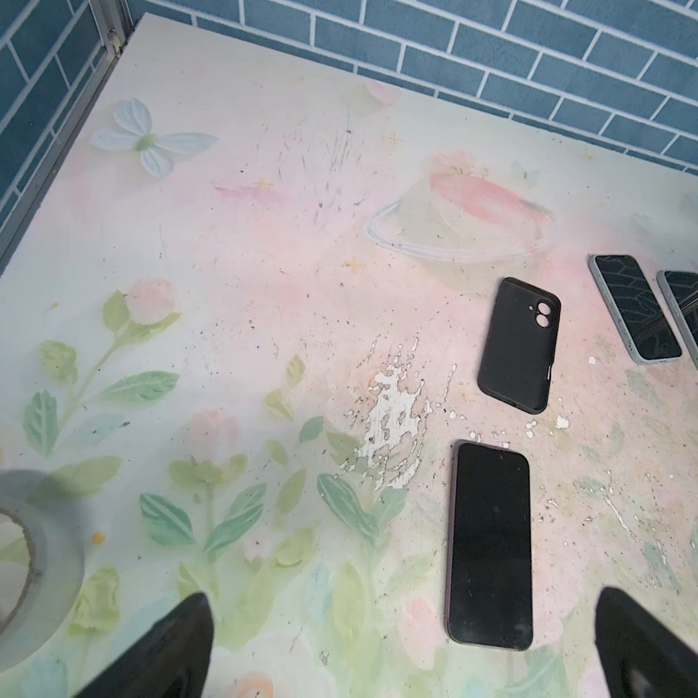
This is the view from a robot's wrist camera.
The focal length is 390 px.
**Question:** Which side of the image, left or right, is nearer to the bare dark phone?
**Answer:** right

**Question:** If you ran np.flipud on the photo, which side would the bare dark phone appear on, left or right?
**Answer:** right

